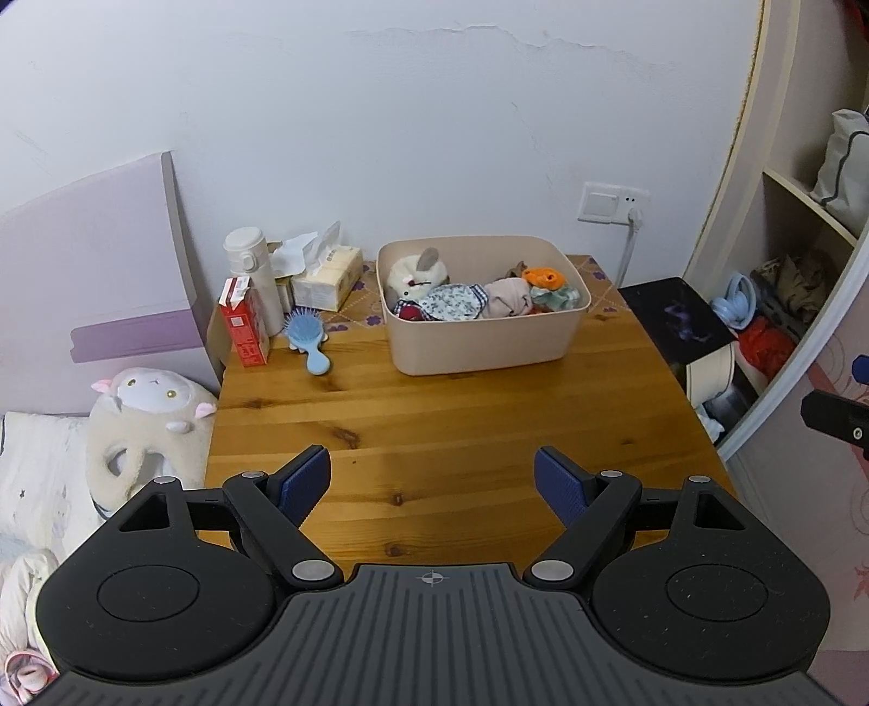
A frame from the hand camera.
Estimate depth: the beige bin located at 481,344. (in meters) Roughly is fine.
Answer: 0.55 meters
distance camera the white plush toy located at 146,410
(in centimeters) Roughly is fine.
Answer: 57 centimeters
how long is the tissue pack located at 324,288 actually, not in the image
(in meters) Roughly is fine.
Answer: 0.14 meters
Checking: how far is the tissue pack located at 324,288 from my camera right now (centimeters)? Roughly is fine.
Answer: 65 centimeters
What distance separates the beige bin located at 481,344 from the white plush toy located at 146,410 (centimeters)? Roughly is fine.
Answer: 57 centimeters
